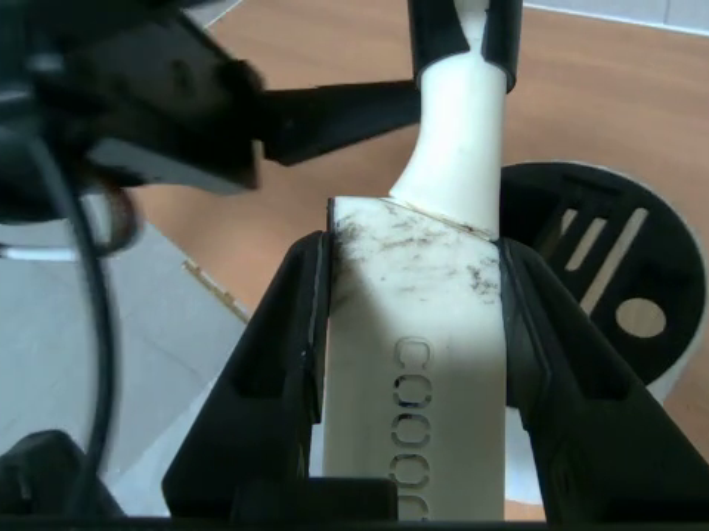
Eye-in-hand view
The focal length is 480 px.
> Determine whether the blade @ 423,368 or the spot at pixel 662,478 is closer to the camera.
The spot at pixel 662,478.
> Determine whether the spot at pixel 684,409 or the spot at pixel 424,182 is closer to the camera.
The spot at pixel 424,182.
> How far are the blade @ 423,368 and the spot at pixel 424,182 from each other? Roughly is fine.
5 centimeters.
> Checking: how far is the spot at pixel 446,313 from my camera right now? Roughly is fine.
12 centimeters.
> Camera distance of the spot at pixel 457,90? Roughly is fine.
13 centimeters.
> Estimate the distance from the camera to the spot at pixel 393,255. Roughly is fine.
12 centimeters.
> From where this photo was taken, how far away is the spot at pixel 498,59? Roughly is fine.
13 centimeters.
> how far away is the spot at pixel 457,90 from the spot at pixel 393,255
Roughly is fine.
5 centimeters.
